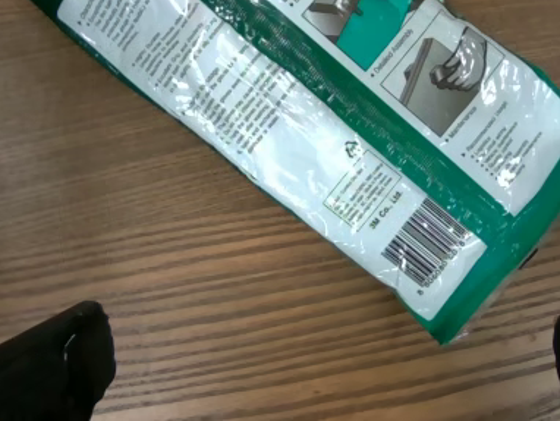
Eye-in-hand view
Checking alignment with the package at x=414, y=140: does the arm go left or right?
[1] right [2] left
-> 1
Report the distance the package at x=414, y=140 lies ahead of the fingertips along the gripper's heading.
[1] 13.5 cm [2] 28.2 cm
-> 1
